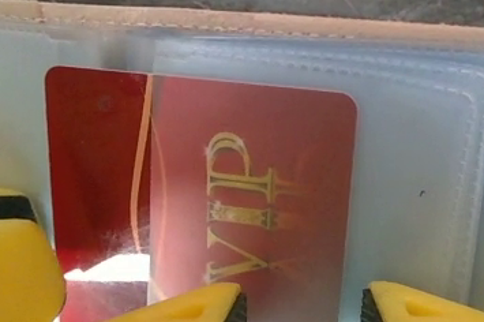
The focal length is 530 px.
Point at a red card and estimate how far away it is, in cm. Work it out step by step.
Location: (250, 160)
Edges: (151, 251), (343, 267)
Size in the image = √((343 − 151)² + (267 − 251)²) = 193 px
True size ≈ 3.5 cm
Distance from the camera = focal length × true size / size in the image = 530 × 3.5 / 193 = 9.6 cm
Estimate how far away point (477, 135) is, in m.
0.08
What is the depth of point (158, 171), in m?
0.09
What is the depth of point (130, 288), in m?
0.10
